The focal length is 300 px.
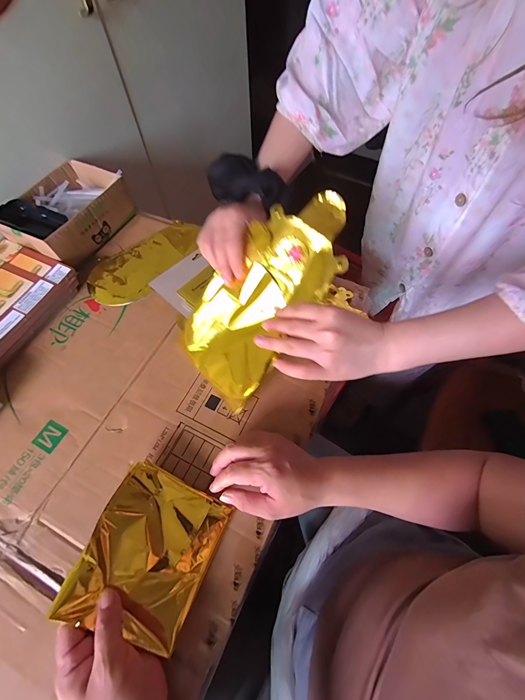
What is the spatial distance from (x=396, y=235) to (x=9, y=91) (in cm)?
71.2

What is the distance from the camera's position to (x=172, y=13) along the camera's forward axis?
0.762 m

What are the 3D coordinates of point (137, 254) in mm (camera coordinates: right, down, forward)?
(-224, -170, 543)

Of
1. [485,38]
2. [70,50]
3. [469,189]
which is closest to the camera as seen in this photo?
[485,38]

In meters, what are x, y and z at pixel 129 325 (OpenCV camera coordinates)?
(-0.206, -0.037, 0.469)

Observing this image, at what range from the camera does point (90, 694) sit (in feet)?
0.790

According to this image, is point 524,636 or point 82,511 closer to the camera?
point 524,636

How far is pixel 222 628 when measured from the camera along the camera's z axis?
1.011 feet

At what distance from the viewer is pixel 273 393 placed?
1.370 ft

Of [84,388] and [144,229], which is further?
[144,229]

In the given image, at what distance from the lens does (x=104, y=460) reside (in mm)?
377

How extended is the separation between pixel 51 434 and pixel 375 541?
1.567 feet

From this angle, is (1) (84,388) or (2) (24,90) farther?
(2) (24,90)

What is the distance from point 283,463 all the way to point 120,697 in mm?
219

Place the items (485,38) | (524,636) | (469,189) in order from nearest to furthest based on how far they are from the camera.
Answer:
1. (524,636)
2. (485,38)
3. (469,189)

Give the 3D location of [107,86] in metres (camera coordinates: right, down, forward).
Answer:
(-0.298, -0.505, 0.583)

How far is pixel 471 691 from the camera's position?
0.180 meters

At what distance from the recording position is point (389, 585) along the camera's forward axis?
348mm

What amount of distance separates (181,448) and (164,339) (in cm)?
16.1

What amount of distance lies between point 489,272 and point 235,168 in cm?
37.0

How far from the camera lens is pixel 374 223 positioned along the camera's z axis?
1.788 feet

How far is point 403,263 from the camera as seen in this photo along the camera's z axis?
534 mm

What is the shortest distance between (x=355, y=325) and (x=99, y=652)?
1.183ft
